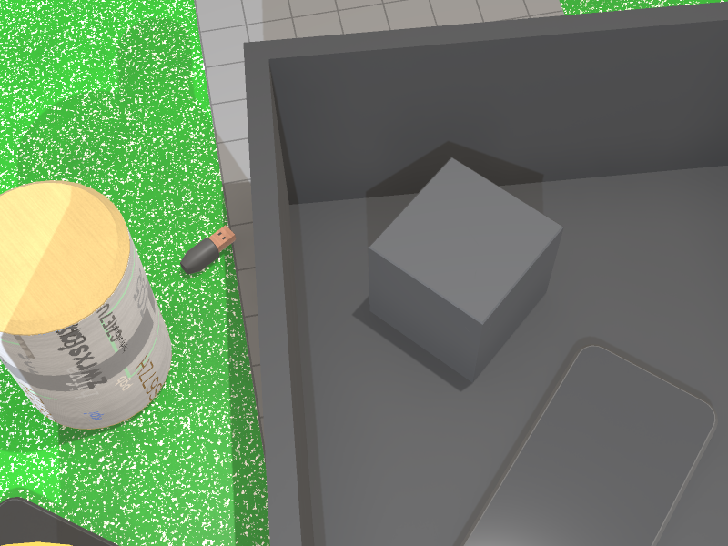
How far is the can located at 77,307 from me, looking through this camera, in cm?
Answer:
43.1 centimeters
Give me the depth of the block located at 461,267. Measure in cm.
Answer:
48.4 centimeters
Measure how far point 358,176 and the can located at 77,307 are from each other. Measure in cm.
Answer:
18.4 centimeters
From where the camera is, is point 210,49 the more distant one compared to point 727,289? Write 1 for yes and 0 for no.
Answer:
1
Now find how far point 338,289 is from the plug located at 207,250. Measure in cm.
Answer:
7.1 centimeters
how about the plug located at 207,250, is it farther than 120 centimeters from the camera
Write 1 for yes and 0 for no.
Answer:
0
